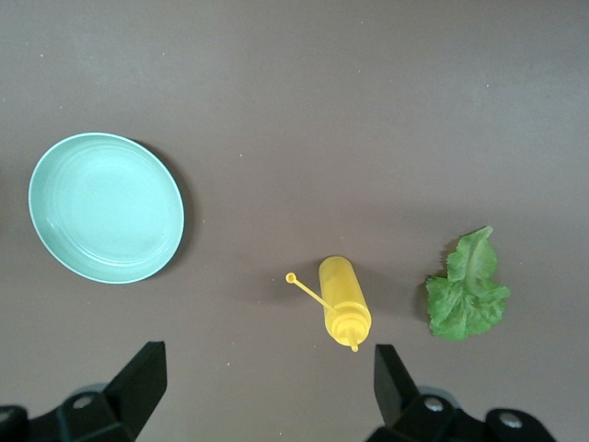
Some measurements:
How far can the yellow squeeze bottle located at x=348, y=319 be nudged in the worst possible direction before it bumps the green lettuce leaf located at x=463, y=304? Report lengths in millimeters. 112
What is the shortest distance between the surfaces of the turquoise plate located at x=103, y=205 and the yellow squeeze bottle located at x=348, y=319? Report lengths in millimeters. 147
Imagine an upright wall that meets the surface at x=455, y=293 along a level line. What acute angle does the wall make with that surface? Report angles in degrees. 72
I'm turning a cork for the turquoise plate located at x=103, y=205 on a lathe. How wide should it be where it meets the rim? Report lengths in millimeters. 188
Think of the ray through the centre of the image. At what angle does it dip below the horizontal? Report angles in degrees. 75
